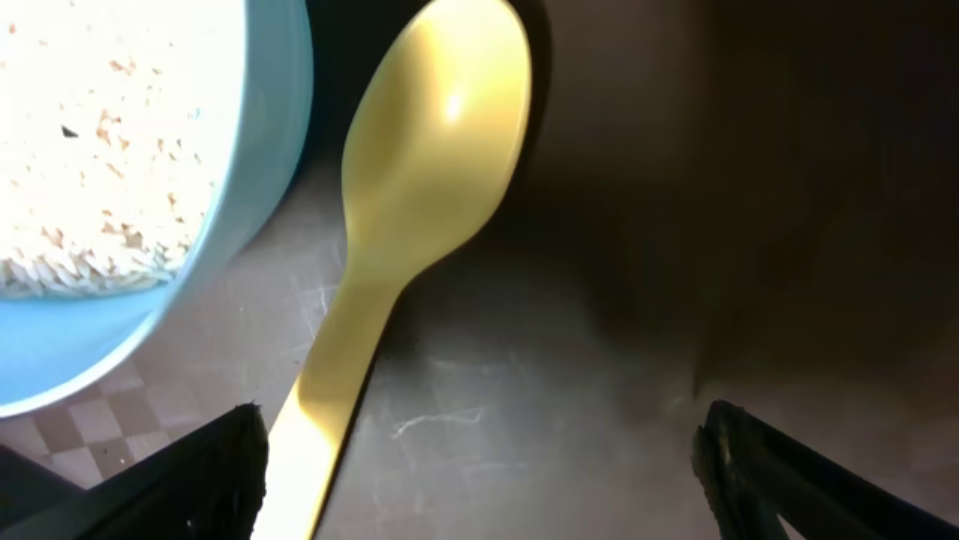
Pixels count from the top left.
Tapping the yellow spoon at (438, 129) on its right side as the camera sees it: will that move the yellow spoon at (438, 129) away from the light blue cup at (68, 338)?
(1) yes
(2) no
(2)
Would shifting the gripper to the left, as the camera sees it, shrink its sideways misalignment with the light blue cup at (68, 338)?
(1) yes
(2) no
(1)
